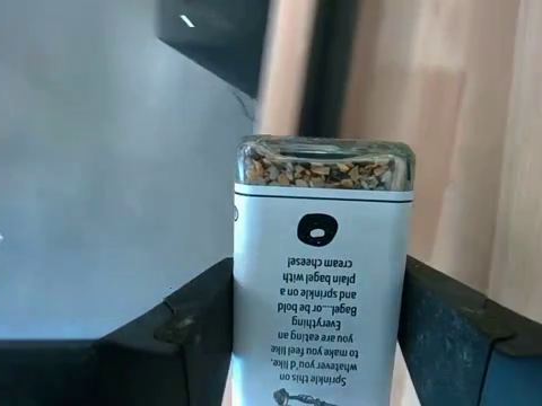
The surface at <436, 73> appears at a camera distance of 6.4 inches.
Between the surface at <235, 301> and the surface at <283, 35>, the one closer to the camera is the surface at <235, 301>.
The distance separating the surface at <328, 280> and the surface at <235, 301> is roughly 0.8 inches.
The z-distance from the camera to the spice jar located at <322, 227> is 3.2 inches.
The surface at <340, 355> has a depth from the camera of 3.3 inches.
